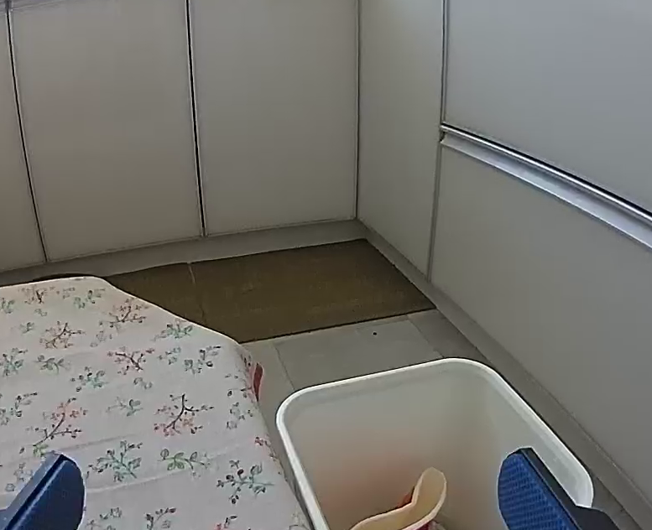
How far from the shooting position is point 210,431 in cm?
41.4

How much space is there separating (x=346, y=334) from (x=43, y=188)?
76.1 cm

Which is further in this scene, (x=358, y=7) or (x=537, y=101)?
(x=358, y=7)

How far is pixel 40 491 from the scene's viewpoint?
8.1 cm

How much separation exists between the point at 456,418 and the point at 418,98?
2.213 ft

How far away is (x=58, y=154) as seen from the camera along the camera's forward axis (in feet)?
3.424

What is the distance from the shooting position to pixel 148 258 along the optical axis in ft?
4.093

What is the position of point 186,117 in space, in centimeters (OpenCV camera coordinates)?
(-31.1, -34.1, 111.9)

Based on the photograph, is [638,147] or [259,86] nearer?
[638,147]

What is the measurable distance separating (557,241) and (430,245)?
37.0cm

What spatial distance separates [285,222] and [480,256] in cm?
59.4

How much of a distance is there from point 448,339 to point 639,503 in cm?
53.1

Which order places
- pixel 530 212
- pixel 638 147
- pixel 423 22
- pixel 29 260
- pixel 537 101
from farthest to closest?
pixel 29 260 > pixel 423 22 > pixel 530 212 > pixel 537 101 > pixel 638 147

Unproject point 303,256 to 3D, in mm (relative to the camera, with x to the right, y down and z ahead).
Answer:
(-59, -23, 1344)

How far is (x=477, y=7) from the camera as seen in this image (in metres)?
0.735

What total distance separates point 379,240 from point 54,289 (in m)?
0.891

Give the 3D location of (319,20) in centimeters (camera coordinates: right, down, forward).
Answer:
(-0.8, -57.8, 112.5)

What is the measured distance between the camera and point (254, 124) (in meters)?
1.181

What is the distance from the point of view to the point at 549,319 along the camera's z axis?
70.2cm

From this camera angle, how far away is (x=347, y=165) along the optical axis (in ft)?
4.283

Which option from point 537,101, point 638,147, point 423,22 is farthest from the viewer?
point 423,22

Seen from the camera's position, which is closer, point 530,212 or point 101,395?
point 101,395

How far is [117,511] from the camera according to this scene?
331 millimetres
